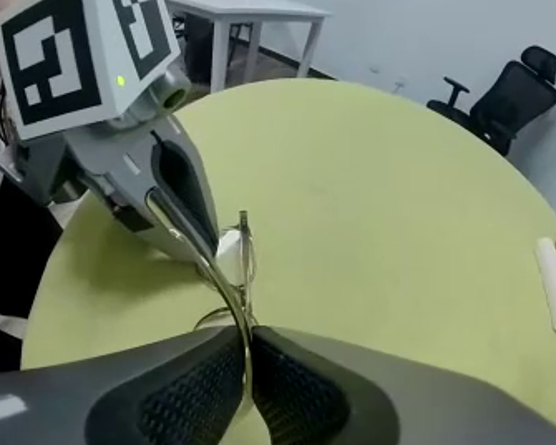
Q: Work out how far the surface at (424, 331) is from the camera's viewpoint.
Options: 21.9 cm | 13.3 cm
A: 21.9 cm
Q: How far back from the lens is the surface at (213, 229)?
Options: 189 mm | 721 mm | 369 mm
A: 189 mm
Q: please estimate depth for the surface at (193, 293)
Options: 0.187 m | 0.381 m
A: 0.187 m
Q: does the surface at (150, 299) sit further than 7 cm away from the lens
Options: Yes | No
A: Yes
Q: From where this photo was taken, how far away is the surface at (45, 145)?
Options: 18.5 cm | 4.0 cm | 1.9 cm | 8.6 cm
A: 8.6 cm
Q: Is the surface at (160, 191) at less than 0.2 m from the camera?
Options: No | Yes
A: Yes
